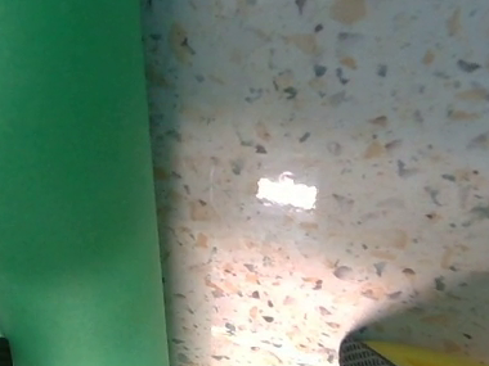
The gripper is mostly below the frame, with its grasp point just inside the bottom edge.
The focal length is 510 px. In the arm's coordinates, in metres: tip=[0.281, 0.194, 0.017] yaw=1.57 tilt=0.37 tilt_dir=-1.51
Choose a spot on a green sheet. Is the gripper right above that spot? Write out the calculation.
Green sheet: at (28, 204)
Where the gripper would land: (198, 321)
Gap right in the image ≈ -0.024 m
Gap up in the image ≈ 0.031 m
Image right, in the arm's axes = (cos(yaw), sin(yaw)) = (cos(1.57), sin(1.57)) = (0.001, 1.000)
Image up, in the arm's axes = (-sin(yaw), cos(yaw)) = (-1.000, 0.001)
Move = gap right × image right + gap up × image up = -0.024 × (0.001, 1.000) + 0.031 × (-1.000, 0.001) = (-0.031, -0.024) m
New position = tip + move = (0.281, 0.194) + (-0.031, -0.024) = (0.250, 0.170) m
Distance to move = √((-0.031)² + (-0.024)²) = 0.039 m
Lined up (within 0.02 m)? 0.039 ≥ 0.02, so no
